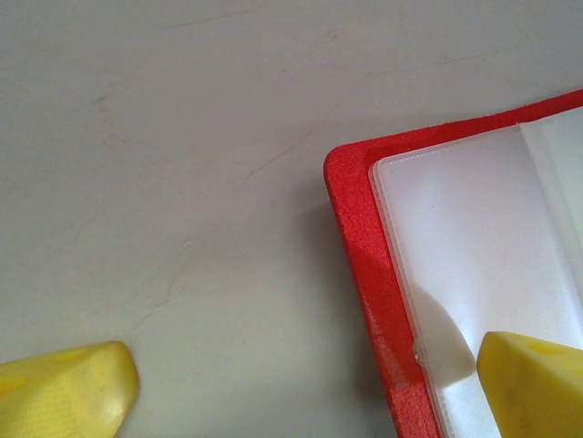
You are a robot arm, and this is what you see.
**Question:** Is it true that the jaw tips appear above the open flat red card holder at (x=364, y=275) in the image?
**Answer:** No.

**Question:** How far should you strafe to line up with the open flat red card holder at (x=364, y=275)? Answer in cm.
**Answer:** 1.7 cm right to line up with the open flat red card holder at (x=364, y=275).

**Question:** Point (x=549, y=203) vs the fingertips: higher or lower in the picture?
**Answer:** In the picture, point (x=549, y=203) appears higher than the fingertips.

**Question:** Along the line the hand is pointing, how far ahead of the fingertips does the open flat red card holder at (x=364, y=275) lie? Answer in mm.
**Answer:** The open flat red card holder at (x=364, y=275): 6 mm.

